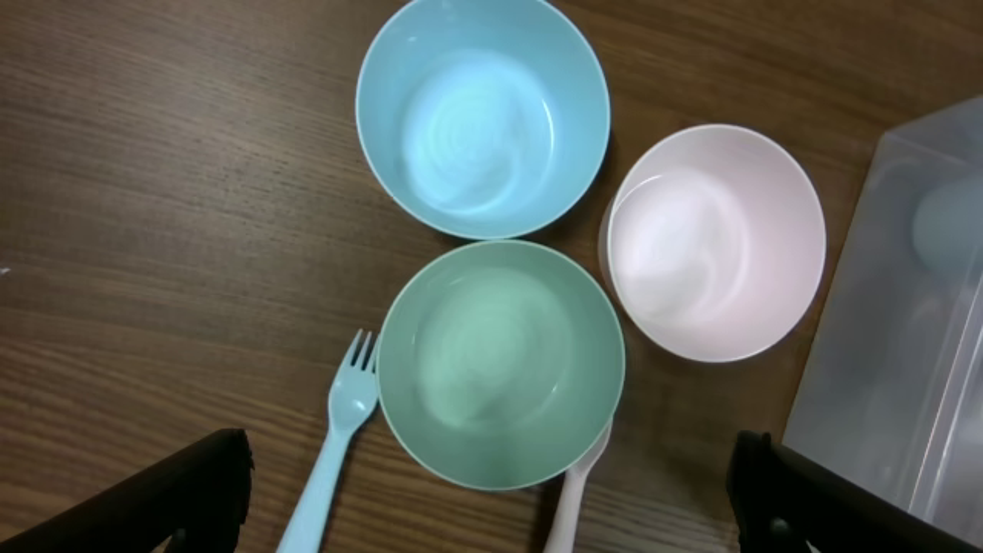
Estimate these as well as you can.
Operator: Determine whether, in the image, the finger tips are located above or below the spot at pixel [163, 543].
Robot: above
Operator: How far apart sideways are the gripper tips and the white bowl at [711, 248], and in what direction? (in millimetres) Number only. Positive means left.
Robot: -131
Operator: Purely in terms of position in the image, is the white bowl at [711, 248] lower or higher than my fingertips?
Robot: higher
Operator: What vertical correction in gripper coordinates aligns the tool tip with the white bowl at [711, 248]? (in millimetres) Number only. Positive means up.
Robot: -42
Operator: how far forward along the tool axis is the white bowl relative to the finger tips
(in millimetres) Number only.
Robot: 203
